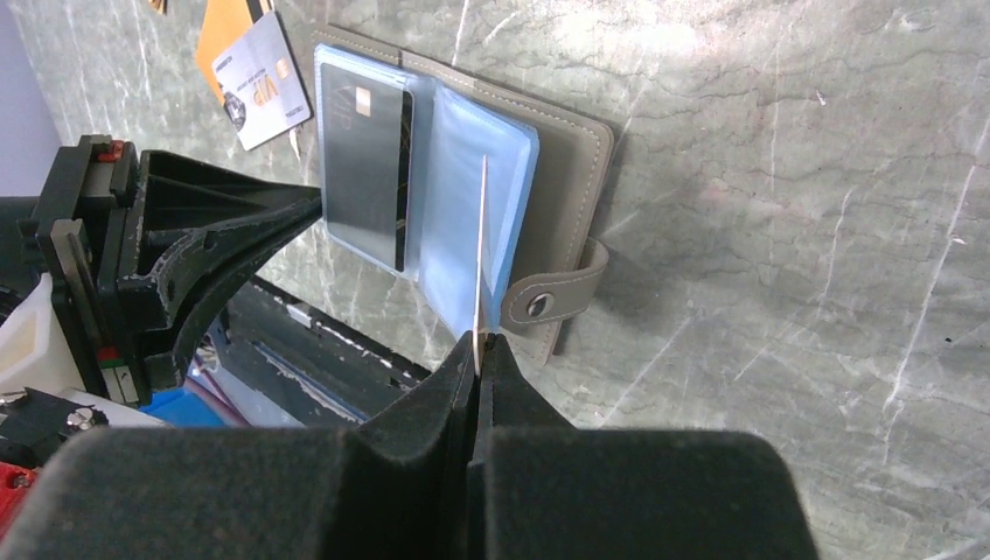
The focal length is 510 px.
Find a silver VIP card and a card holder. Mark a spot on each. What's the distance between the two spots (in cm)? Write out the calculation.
Silver VIP card: at (266, 105), depth ≈ 28.5 cm
Card holder: at (558, 259), depth ≈ 19.8 cm
Gap in the image plane ≈ 18.0 cm
Depth gap = 28.5 - 19.8 = 8.7 cm
Straight-line distance = √(gap in the image plane² + depth gap²) = √(18.0² + 8.7²) = 20.0 cm
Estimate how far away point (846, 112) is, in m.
0.127
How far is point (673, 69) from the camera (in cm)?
14.8
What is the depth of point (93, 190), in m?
0.187
